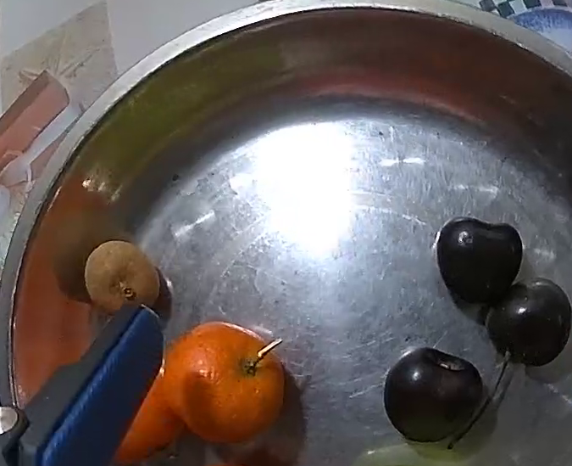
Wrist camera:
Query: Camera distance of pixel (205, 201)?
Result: It's roughly 184 mm from the lens.
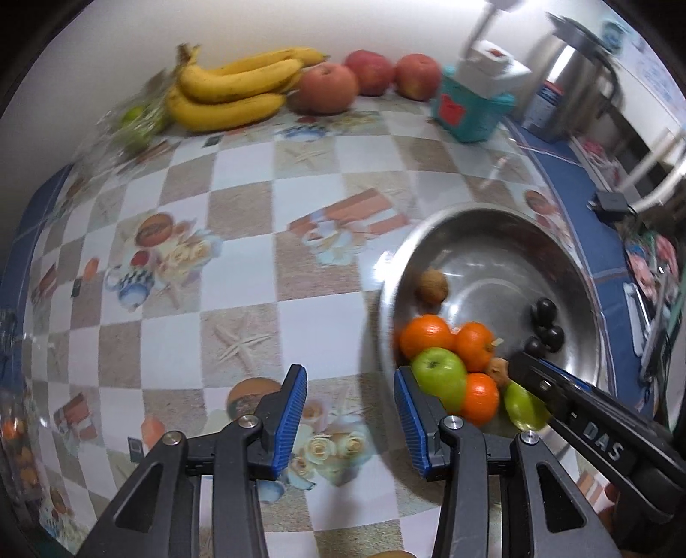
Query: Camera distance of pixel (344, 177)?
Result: It's roughly 231 mm from the lens.
